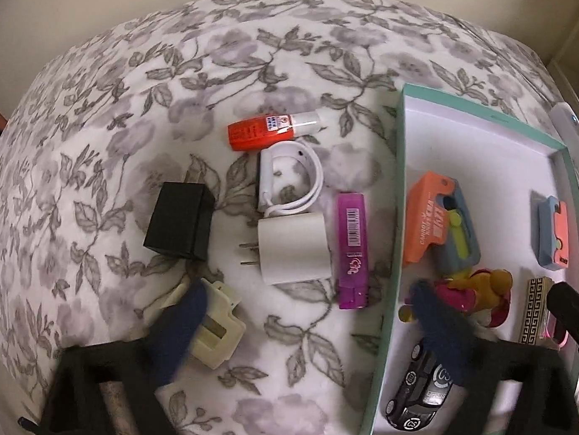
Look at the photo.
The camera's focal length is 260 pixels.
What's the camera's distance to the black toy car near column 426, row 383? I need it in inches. Roughly 4.6 in from the viewpoint.
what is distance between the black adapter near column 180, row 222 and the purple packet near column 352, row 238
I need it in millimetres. 116 mm
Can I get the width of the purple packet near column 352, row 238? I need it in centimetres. My estimate is 1.9 cm.
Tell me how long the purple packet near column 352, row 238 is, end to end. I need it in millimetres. Approximately 79 mm.
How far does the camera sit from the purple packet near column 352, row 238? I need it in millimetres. 169 mm, roughly.
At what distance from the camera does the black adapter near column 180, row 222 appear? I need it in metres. That's 0.156 m.
